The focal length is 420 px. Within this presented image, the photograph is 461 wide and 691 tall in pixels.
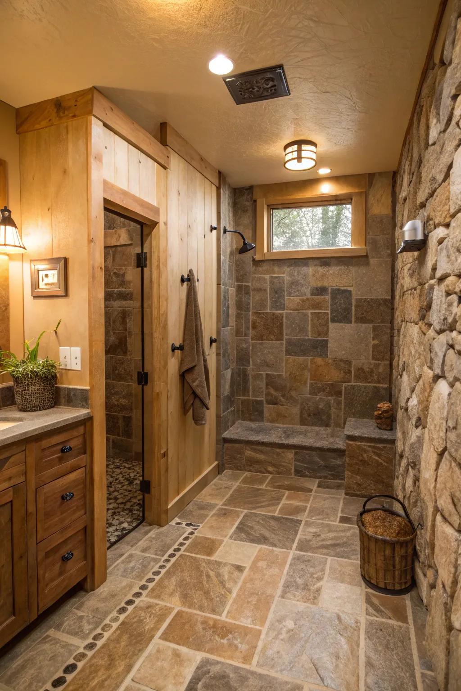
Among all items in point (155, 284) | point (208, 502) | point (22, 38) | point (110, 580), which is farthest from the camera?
point (208, 502)

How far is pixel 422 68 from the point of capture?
211 centimetres

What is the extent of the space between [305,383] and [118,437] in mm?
1882

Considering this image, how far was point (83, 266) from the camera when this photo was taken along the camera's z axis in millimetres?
2166

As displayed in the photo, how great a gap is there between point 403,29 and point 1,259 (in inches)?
87.2

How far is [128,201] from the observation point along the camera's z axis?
2.40 m

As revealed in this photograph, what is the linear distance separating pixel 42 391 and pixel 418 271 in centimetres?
207

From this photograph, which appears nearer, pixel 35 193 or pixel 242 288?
pixel 35 193

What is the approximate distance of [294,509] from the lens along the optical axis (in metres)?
3.11

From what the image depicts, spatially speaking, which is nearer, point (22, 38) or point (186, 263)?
point (22, 38)

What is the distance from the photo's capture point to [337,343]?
3.93 meters

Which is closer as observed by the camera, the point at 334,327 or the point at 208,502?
the point at 208,502

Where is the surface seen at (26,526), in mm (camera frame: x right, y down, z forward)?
(-878, 779, 1828)

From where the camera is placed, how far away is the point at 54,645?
181 cm

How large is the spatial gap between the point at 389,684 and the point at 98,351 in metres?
1.90

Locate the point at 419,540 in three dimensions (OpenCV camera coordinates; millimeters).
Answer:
(958, 988, 2152)

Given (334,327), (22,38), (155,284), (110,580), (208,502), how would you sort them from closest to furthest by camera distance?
(22,38), (110,580), (155,284), (208,502), (334,327)

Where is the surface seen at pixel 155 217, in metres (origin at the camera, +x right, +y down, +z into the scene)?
(-0.47, -0.80, 2.67)

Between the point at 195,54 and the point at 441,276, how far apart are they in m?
1.50

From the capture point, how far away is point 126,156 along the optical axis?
2.42m

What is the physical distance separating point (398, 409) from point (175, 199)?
86.7 inches

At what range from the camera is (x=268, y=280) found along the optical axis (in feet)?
13.5

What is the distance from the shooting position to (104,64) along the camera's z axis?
78.8 inches
